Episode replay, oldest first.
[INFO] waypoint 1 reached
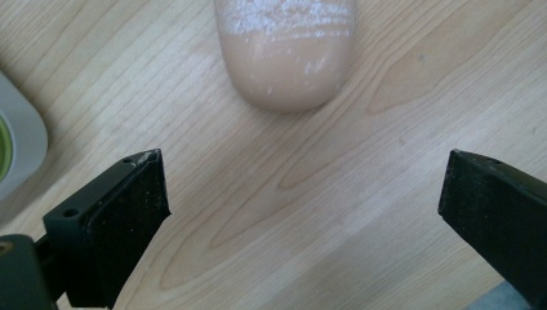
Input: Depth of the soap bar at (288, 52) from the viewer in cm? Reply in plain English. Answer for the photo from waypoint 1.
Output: Depth: 10.8 cm.
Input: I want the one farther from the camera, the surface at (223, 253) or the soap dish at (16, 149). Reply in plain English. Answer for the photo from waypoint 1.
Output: The surface at (223, 253), I'd say.
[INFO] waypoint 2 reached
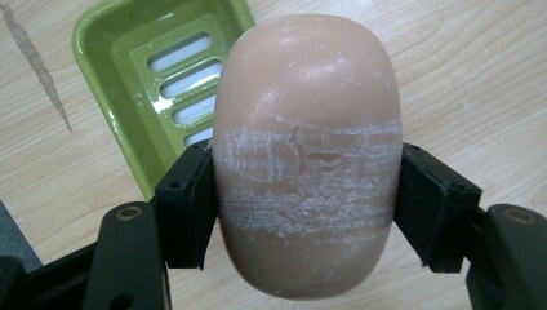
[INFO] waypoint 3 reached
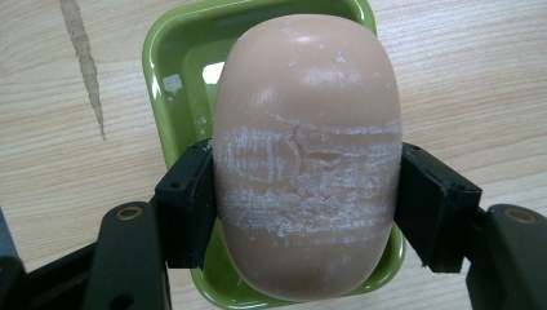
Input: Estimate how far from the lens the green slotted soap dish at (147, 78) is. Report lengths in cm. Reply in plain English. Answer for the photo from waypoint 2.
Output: Somewhere near 17.3 cm.
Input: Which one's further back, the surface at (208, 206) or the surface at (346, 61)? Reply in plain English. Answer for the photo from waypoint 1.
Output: It would be the surface at (208, 206).
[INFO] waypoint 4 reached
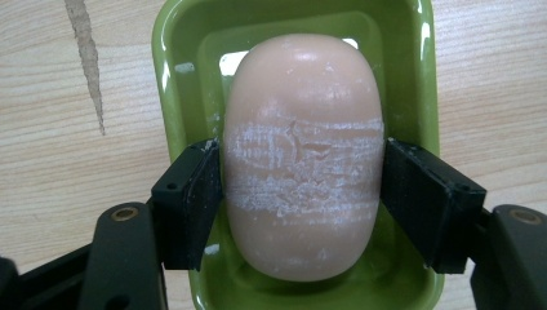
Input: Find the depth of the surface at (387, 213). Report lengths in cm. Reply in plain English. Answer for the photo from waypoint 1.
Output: I'd estimate 14.8 cm.
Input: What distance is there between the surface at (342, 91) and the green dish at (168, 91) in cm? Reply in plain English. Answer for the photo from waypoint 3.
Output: It comes to 8.1 cm.
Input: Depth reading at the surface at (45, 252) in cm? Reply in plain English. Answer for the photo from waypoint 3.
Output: Roughly 16.1 cm.
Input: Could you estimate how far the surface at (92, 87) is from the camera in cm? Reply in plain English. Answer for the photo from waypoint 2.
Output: Depth: 14.8 cm.
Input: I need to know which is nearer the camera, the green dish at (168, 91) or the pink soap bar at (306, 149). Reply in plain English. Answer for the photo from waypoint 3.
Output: It looks like the pink soap bar is nearer.
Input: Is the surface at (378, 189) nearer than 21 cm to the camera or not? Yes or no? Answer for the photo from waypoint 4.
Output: yes
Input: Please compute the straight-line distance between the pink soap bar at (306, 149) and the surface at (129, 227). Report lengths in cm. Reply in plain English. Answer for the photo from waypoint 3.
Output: Best guess: 4.4 cm.
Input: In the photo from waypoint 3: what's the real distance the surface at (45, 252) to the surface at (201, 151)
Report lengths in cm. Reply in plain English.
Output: approx 14.6 cm
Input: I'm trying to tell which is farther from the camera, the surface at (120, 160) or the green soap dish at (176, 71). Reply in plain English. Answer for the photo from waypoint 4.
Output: The surface at (120, 160), by depth.
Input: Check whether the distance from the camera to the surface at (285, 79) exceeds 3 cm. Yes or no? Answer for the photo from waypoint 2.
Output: yes
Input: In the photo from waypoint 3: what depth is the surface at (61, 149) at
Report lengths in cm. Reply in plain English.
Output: Roughly 15.3 cm.
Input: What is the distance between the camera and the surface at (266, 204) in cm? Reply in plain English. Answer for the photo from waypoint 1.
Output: About 14.7 cm.
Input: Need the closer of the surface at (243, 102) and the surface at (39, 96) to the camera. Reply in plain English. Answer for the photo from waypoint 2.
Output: The closer one is the surface at (243, 102).
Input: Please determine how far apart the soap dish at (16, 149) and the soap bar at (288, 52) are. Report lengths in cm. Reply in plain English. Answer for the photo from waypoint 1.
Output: I'd say 11.8 cm.
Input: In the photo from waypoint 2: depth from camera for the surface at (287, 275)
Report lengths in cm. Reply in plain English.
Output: Estimated at 7.5 cm.
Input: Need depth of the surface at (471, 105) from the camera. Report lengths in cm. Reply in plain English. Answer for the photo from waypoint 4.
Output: 12.6 cm from the camera.
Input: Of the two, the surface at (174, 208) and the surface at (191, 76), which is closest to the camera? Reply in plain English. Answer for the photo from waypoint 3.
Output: That would be the surface at (174, 208).
